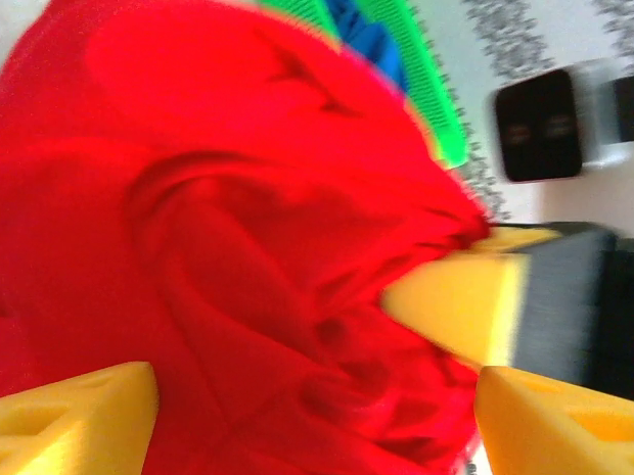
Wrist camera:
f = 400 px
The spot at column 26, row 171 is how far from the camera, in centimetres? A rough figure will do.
approximately 10 centimetres
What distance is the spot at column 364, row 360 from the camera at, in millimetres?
approximately 109 millimetres
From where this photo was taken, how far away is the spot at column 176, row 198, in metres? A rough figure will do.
approximately 0.11 metres
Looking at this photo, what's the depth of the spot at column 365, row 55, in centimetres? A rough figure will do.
approximately 51 centimetres
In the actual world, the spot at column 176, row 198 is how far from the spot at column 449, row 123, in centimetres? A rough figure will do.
approximately 59 centimetres
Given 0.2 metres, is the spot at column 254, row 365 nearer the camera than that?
yep
